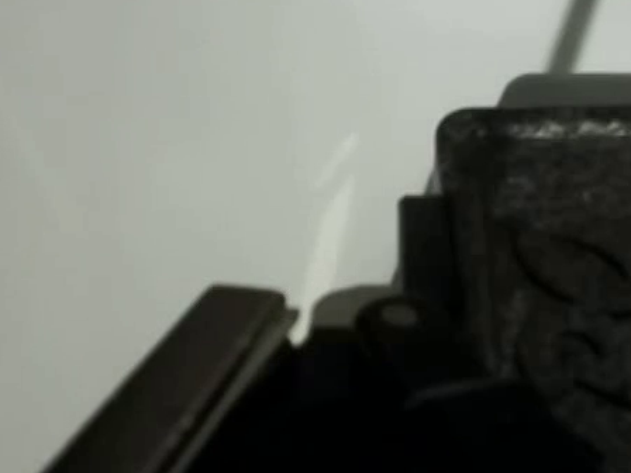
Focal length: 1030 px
> In this picture, how far from the camera is point 14,392?
Options: 0.571 metres | 0.944 metres
0.571 metres
> What's the distance from my viewpoint to point 542,251?
Options: 0.147 metres | 0.311 metres
0.147 metres
> point 180,27 vs point 475,197, which is further away
Options: point 475,197 | point 180,27
point 180,27
> Which one is more distant from the lens: point 17,321 or point 514,214?
Options: point 514,214 | point 17,321
point 17,321
> Q: distance between point 17,321 and point 475,197?
Options: 0.453 metres | 1.856 metres | 0.918 metres | 3.756 metres
0.453 metres
